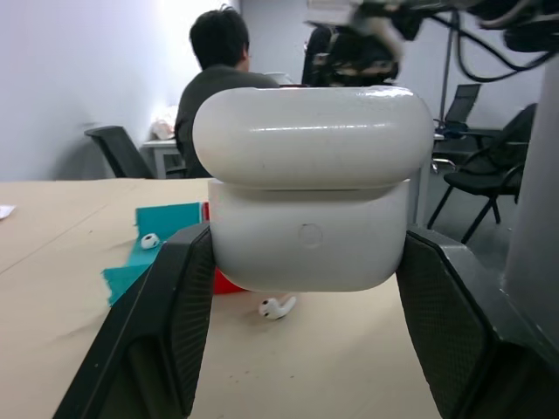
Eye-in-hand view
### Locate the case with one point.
(310, 187)

